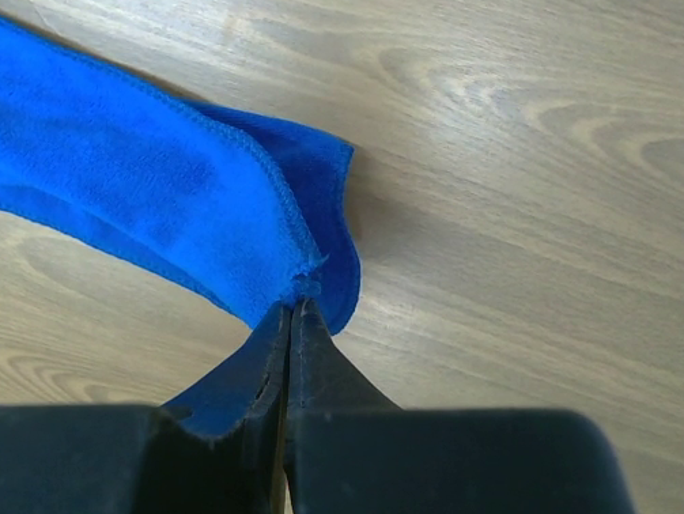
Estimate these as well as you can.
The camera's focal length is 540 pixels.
(1) Please tell me the depth of pixel (240, 246) as seen from the camera.
Solution: Roughly 23.9 cm.
(2) Tell me the distance from the viewpoint to the blue cloth @ (109, 172).
Solution: About 24.5 cm from the camera.
(3) How distant is the blue cloth @ (109, 172) from pixel (94, 358)?
Solution: Around 10.5 cm, point to point.
(4) Is pixel (445, 152) in excess of 10 cm from the lens? (Y/N)
Solution: Y
